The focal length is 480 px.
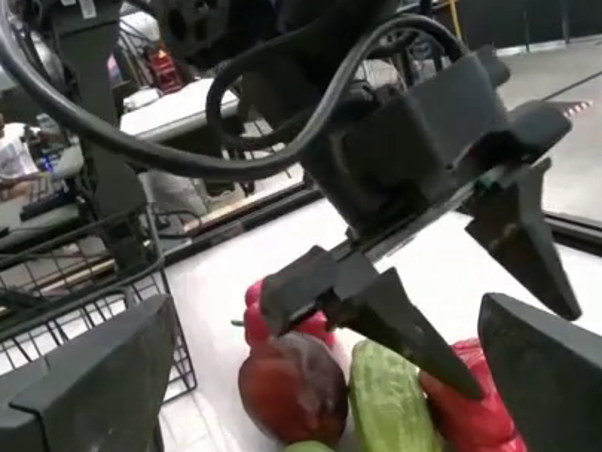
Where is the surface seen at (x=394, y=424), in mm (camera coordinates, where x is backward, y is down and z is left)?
(-257, 107, -50)

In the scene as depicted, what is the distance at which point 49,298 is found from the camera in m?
0.625

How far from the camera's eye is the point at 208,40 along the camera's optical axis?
0.882 ft

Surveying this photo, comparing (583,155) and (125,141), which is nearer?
(125,141)

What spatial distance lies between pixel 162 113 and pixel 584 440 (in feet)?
4.086

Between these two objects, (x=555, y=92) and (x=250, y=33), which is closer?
(x=250, y=33)

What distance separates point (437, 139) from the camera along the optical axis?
19.4cm

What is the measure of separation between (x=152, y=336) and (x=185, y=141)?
1.088 m

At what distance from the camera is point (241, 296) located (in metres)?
0.550

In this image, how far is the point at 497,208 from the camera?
26.3cm

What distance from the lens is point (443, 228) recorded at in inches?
21.65

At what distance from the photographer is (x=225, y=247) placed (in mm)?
715

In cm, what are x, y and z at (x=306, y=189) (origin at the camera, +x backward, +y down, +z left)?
(-80.9, -6.1, -0.9)

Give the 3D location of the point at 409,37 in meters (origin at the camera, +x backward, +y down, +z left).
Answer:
(-0.226, -0.088, -0.050)

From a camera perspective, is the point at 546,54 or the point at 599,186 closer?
the point at 599,186

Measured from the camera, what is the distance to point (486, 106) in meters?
0.199

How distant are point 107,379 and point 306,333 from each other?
0.272m

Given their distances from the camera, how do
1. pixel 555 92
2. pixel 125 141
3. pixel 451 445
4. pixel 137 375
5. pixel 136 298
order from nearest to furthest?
pixel 137 375
pixel 125 141
pixel 451 445
pixel 136 298
pixel 555 92

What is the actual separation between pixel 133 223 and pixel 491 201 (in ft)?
1.675

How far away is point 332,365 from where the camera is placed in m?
0.312

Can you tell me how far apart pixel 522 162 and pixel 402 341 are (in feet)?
0.383

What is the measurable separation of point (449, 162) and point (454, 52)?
6.5cm

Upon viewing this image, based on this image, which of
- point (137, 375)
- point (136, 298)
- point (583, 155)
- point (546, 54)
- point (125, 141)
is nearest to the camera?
point (137, 375)
